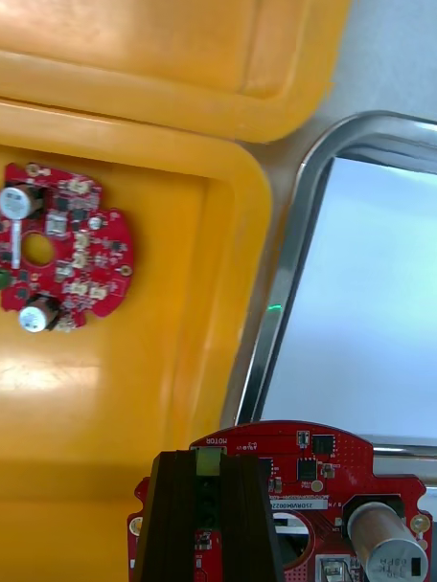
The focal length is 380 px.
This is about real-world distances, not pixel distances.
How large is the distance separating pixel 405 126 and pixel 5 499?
0.37 m

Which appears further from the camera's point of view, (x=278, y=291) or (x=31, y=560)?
(x=31, y=560)

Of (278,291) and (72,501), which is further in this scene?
(72,501)

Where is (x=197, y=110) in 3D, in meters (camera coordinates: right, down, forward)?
(-0.007, -0.065, 0.135)

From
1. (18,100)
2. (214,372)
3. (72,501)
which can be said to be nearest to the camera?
(18,100)

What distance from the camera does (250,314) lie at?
238 mm

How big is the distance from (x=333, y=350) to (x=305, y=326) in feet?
0.10

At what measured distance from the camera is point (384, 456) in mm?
308

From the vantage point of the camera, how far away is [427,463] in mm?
310

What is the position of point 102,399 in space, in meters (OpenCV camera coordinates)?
(-0.081, 0.076, 0.260)

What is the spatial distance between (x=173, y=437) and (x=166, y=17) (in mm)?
239

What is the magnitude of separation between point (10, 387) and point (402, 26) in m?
0.31

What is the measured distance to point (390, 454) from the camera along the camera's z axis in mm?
309

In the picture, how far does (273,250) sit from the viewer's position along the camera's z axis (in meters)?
0.22

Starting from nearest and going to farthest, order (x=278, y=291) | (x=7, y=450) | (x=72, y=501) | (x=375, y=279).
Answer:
(x=278, y=291) → (x=375, y=279) → (x=7, y=450) → (x=72, y=501)

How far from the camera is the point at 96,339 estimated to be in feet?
0.79

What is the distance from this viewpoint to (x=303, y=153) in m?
0.21

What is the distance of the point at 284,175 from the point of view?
8.42 inches

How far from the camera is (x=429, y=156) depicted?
0.21 metres

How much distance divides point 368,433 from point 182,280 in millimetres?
201

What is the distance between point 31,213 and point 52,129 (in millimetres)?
68

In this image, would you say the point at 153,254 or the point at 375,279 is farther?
the point at 375,279

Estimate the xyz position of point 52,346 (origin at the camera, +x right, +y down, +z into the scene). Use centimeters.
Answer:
(-10.6, 3.5, 23.8)
